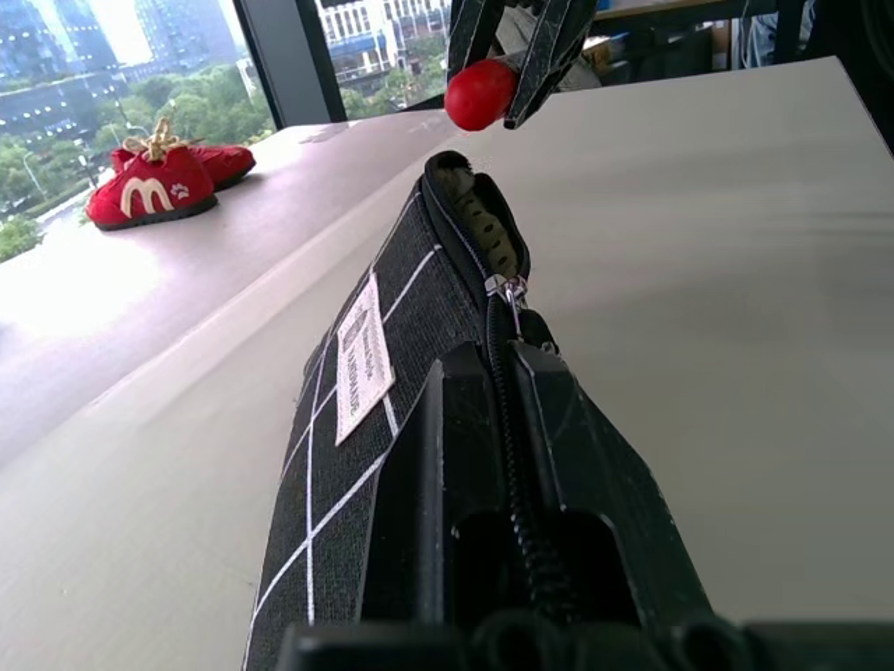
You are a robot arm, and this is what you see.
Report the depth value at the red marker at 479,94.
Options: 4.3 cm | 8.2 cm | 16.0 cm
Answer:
16.0 cm
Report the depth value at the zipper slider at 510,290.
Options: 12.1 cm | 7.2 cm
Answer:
12.1 cm
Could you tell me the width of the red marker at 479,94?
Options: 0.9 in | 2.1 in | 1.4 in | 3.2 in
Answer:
0.9 in
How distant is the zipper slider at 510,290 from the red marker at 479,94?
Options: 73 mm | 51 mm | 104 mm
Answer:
73 mm
